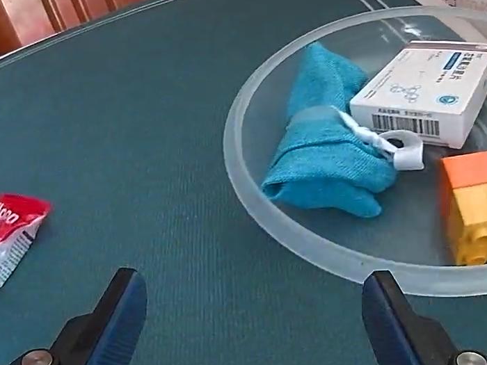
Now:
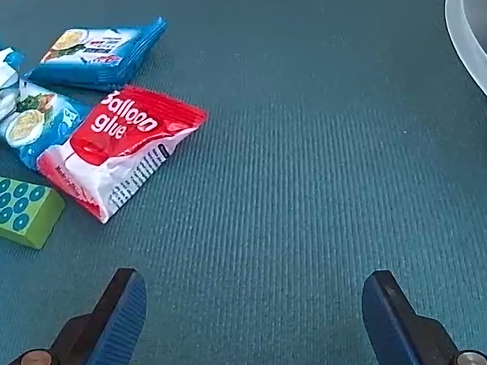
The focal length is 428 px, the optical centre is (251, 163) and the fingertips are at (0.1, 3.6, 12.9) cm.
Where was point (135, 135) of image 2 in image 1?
[4, 227]
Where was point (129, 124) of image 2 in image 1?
[0, 220]
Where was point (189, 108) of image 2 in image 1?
[42, 202]
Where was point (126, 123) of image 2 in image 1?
out of view
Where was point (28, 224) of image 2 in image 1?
out of view
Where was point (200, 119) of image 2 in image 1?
[47, 210]
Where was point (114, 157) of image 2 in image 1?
out of view
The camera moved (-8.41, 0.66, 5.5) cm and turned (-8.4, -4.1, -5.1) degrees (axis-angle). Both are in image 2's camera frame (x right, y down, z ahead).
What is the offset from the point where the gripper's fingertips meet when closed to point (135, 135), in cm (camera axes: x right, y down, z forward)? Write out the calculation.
Same point in image 1: (4, 227)
Lens distortion: too large to triangulate
Depth ~ 18.7 cm
Right of the camera ~ -5.2 cm
Down from the camera ~ -1.3 cm
From the fingertips = (right, down, depth) - fingertips = (-5.2, -1.3, 18.7) - (0.1, 3.6, 12.9) = (-5.3, -4.9, 5.8) cm
Would the fingertips close on that exact spot? no
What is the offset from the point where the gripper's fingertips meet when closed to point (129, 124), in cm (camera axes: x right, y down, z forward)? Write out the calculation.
Same point in image 1: (0, 220)
Lens distortion: too large to triangulate
Depth ~ 19.3 cm
Right of the camera ~ -5.7 cm
Down from the camera ~ -1.8 cm
From the fingertips = (right, down, depth) - fingertips = (-5.7, -1.8, 19.3) - (0.1, 3.6, 12.9) = (-5.8, -5.4, 6.4) cm
Would the fingertips close on that exact spot? no
